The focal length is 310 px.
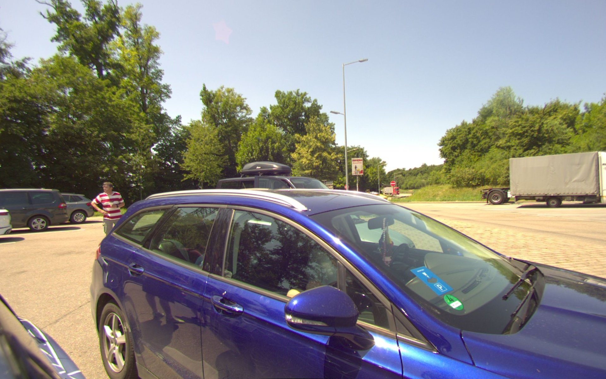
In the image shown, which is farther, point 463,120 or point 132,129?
point 463,120

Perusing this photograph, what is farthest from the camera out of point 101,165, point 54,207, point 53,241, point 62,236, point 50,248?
point 101,165

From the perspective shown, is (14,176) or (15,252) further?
(14,176)

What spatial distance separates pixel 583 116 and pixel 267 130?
129 ft

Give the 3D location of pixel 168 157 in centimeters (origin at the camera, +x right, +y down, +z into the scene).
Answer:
(-1559, -360, 3784)

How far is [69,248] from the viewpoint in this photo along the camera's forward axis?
8537mm

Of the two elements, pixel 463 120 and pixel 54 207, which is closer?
pixel 54 207

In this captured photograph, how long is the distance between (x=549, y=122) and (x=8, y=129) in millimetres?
50889

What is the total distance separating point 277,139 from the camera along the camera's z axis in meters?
36.3

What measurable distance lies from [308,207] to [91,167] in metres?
27.2

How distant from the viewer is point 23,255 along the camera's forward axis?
7698 mm

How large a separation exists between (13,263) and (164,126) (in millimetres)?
37802

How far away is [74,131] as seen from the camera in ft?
81.4

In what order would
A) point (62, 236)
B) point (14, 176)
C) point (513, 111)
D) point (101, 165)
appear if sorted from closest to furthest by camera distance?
point (62, 236)
point (14, 176)
point (101, 165)
point (513, 111)

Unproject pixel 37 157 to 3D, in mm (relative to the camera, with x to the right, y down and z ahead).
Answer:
(-20007, -2300, 24178)

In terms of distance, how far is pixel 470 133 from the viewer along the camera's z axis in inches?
1781

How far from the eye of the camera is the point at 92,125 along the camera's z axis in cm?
2846

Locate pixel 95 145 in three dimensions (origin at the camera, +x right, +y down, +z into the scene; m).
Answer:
(-16.14, -3.30, 25.11)

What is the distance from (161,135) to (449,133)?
43.0 m

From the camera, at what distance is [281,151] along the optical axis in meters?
35.9

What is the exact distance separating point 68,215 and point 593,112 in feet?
167

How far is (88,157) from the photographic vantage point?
27.0m

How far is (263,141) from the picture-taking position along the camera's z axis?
35.4 m
